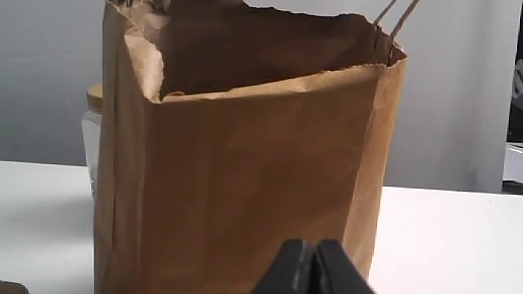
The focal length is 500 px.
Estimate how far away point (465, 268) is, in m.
0.533
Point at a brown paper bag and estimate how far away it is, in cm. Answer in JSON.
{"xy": [236, 194], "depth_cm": 24.9}
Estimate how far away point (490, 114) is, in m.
0.846
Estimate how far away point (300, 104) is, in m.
0.234
